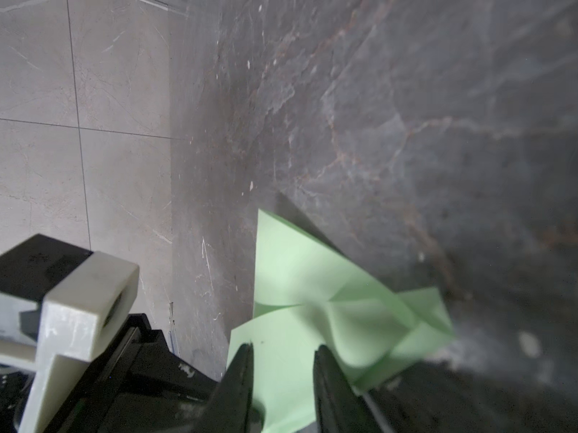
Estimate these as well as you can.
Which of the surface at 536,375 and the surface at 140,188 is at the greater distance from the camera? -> the surface at 140,188
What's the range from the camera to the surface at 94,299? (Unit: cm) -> approx. 9.3 cm
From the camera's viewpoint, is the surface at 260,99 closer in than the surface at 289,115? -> no
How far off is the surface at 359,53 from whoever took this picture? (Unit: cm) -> approx. 7.6 cm
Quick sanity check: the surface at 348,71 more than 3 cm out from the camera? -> yes
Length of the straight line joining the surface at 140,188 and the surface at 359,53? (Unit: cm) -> approx. 65.9 cm
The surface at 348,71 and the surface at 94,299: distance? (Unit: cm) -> approx. 12.2 cm
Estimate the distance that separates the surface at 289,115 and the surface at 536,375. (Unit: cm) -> approx. 10.7 cm
